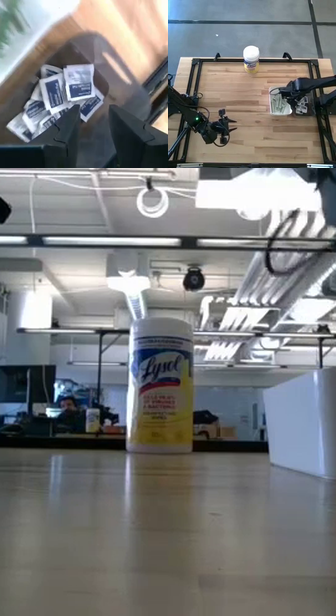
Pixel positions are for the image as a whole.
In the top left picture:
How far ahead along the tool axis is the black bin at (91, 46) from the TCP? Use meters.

0.124

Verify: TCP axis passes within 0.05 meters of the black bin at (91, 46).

yes

